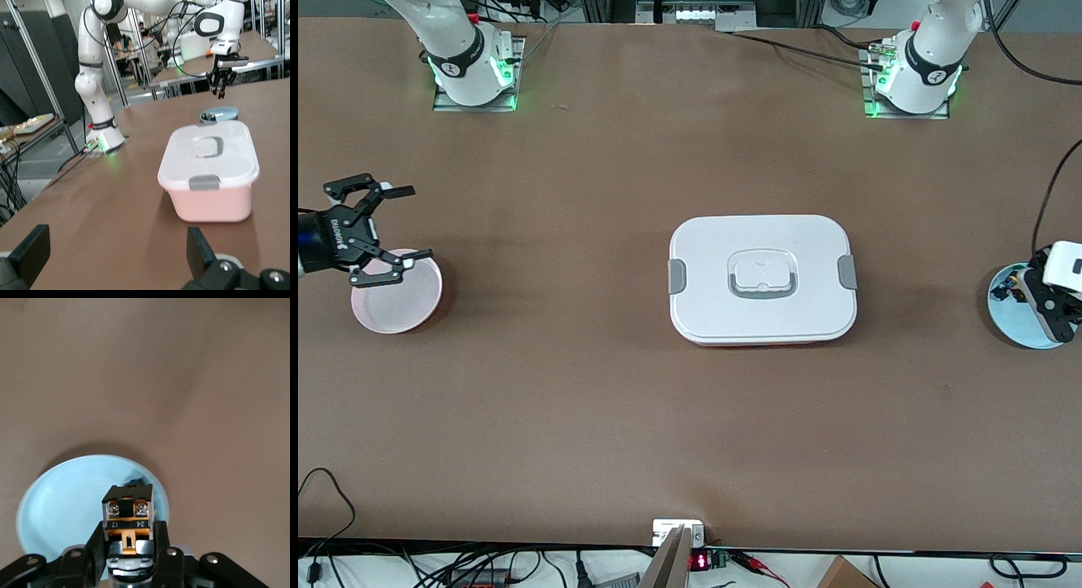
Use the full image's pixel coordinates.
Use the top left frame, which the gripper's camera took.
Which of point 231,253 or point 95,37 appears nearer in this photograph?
point 231,253

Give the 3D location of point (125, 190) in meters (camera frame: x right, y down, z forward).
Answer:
(-0.071, 0.165, 0.842)

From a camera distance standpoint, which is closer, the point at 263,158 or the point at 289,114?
the point at 263,158

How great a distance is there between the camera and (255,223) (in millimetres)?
582

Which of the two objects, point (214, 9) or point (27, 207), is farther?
point (27, 207)

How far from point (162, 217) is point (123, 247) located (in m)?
0.141

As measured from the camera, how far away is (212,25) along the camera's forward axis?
0.844 metres

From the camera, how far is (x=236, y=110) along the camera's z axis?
1191 millimetres

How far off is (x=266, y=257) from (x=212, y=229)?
0.428 feet

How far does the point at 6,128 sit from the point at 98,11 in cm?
155.2

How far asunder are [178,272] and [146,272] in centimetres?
7.4

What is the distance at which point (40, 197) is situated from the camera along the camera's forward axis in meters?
0.950

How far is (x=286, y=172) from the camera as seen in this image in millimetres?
715

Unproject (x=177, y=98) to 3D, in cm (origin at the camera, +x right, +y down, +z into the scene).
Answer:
(22.8, -32.8, 167.1)

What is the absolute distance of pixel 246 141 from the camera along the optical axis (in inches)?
25.21

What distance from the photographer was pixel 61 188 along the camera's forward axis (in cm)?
96.6

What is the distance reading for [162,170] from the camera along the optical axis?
2.048 ft

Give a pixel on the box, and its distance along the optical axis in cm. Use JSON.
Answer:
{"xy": [211, 160], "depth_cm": 60.6}
